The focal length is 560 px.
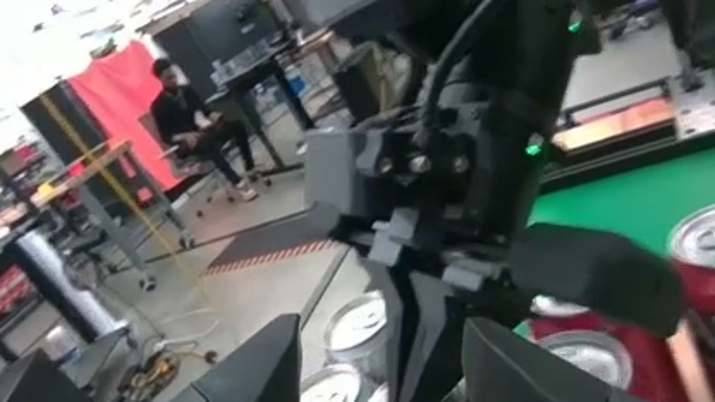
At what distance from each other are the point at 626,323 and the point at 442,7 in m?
0.133

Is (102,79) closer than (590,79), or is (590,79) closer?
(590,79)

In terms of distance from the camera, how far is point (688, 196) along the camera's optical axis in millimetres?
587

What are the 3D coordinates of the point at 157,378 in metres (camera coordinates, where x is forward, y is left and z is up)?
(2.809, 1.052, -0.932)

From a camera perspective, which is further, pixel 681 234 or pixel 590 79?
pixel 590 79

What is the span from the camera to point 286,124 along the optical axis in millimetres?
5473

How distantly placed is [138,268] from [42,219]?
3.519ft

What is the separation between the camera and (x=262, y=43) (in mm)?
4371

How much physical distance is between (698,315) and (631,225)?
34.6 centimetres

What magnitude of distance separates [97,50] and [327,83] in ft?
7.146

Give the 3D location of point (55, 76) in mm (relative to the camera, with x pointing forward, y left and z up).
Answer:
(5070, 2780, 1145)

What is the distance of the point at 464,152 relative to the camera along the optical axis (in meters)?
0.230

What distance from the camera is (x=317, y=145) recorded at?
0.228 meters

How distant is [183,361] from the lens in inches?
112.69

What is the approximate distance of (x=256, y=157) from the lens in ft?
16.233

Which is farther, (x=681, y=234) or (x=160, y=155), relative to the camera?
(x=160, y=155)

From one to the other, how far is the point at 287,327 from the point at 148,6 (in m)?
5.785

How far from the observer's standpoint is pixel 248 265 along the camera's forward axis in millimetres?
3552

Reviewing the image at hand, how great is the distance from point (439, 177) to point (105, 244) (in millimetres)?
4944

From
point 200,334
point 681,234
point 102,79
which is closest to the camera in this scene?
point 681,234

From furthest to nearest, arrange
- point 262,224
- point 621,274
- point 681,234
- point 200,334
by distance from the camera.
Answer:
point 262,224
point 200,334
point 681,234
point 621,274

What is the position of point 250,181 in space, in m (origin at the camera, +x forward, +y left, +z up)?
(4.975, 0.967, 0.172)

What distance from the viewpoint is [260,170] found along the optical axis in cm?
498.0
